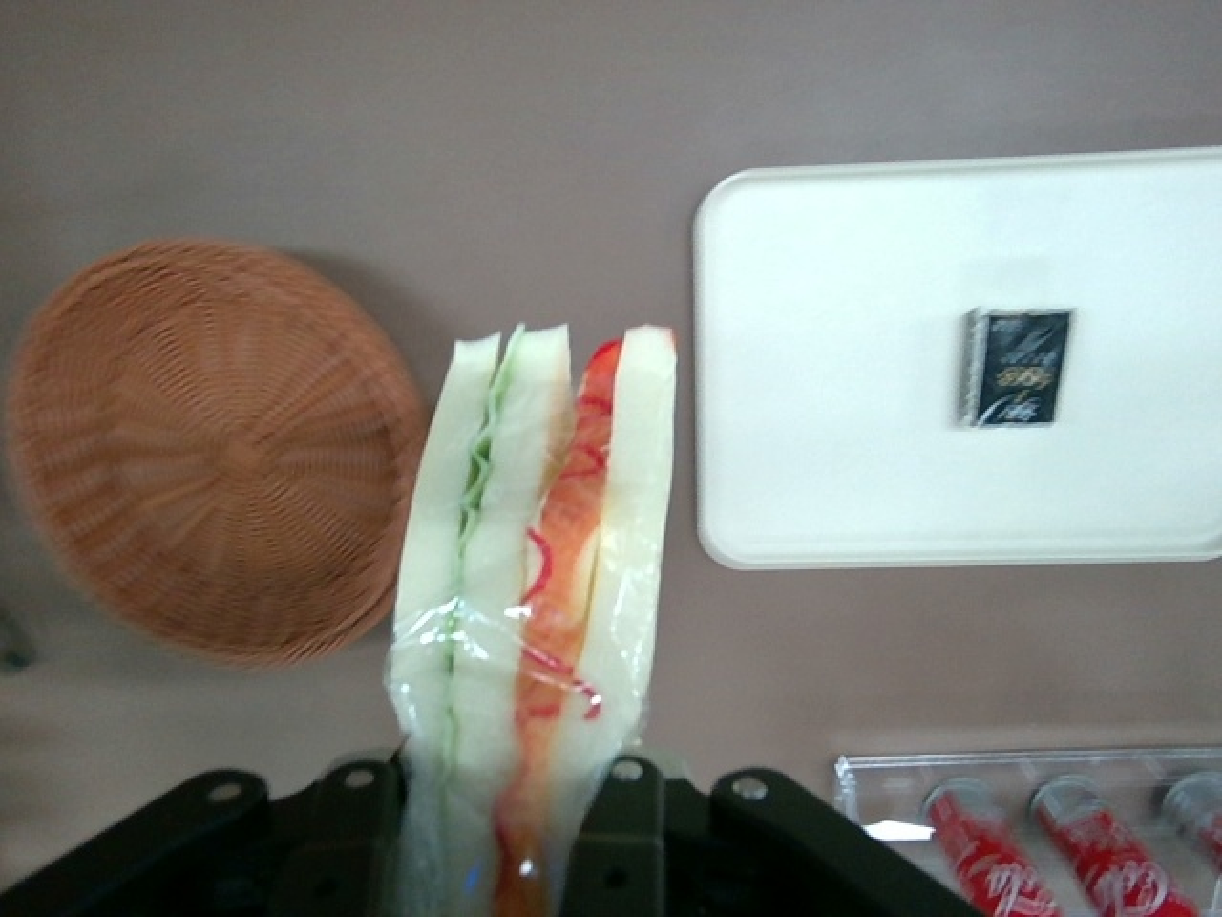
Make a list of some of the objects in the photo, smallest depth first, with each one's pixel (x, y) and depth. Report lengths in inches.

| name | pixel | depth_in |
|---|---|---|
| small black box | [1016, 360] | 18.4 |
| white tray | [831, 304] | 19.1 |
| red soda can | [1116, 872] | 19.7 |
| red soda can | [990, 868] | 19.9 |
| brown wicker basket | [216, 442] | 20.7 |

